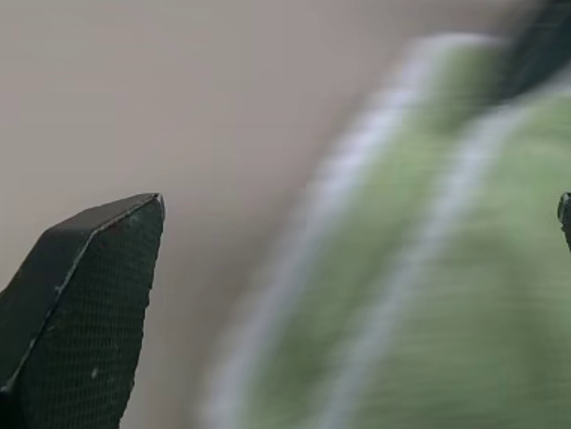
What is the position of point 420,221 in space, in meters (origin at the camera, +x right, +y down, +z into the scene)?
(0.045, 0.002, 0.196)

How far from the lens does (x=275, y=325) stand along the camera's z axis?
18.1cm

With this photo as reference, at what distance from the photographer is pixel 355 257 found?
19.2 cm

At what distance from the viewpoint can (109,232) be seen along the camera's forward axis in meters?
0.08

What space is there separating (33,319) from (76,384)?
0.034ft

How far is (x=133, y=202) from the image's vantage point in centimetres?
9.6

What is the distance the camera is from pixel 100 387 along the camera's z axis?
76 mm

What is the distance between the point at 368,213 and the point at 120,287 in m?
0.13

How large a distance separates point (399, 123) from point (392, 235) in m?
0.05

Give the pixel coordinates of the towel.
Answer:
(532, 313)

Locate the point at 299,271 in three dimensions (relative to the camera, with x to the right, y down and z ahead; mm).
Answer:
(5, 18, 192)

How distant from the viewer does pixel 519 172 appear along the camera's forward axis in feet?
0.66

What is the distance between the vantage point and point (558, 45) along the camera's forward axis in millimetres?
167

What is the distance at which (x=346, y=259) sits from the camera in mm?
192
